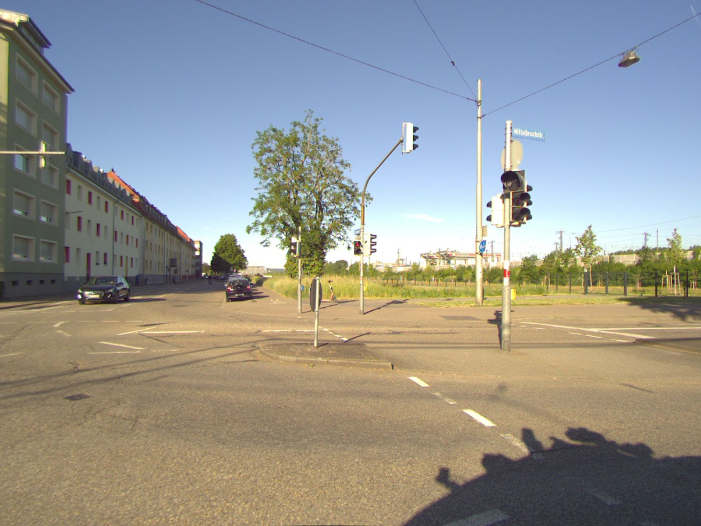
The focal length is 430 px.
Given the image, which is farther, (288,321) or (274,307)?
(274,307)

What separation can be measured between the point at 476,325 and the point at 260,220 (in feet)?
106

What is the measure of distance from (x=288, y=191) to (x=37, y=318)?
95.2 feet

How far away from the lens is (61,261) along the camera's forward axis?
116 ft

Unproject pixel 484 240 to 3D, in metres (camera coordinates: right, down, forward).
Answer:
(6.38, -1.02, 20.91)

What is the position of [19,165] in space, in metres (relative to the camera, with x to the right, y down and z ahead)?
(-22.26, -6.33, 28.04)

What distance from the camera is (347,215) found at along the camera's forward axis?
43.6 metres

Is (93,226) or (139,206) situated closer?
(93,226)

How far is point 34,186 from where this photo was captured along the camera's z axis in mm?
30334

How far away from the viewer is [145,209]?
6536cm

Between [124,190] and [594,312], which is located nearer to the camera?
[594,312]

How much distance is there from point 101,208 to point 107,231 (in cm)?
340

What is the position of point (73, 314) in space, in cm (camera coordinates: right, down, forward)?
(-808, 145, 1219)

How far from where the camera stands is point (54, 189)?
33.6 m

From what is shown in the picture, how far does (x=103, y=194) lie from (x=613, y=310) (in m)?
48.8

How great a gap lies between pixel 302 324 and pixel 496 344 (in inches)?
197

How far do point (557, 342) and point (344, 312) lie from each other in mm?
8983

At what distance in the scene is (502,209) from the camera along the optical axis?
8.40 m

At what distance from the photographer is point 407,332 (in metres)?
10.0

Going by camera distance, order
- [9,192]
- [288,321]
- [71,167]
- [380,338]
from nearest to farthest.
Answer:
[380,338] → [288,321] → [9,192] → [71,167]

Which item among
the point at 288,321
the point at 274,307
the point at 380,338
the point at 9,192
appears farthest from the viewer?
the point at 9,192

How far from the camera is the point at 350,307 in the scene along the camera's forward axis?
18.8 metres

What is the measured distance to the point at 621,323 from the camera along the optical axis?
15220 millimetres
